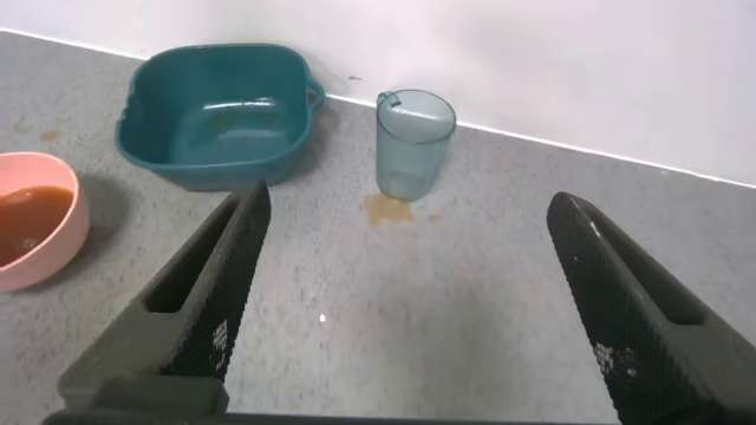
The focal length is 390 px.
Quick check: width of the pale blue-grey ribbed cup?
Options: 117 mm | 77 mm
77 mm
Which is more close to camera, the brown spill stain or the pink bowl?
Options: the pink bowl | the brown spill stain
the pink bowl
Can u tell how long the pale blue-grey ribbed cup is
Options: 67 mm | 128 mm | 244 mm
128 mm
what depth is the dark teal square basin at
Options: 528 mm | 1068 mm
528 mm
